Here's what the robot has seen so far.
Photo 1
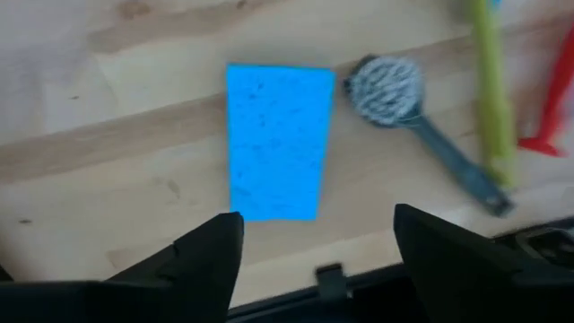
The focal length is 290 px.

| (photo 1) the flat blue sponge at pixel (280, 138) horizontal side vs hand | left |
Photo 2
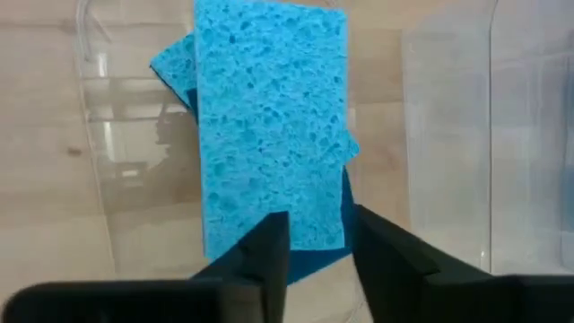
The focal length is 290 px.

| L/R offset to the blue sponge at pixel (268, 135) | left 1.7 cm |
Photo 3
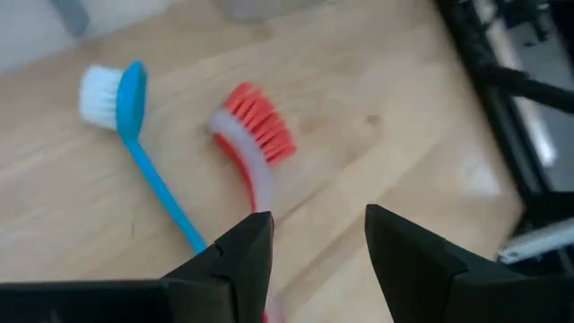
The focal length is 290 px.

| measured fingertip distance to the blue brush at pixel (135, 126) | 13.8 cm |
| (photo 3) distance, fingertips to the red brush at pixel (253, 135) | 13.1 cm |
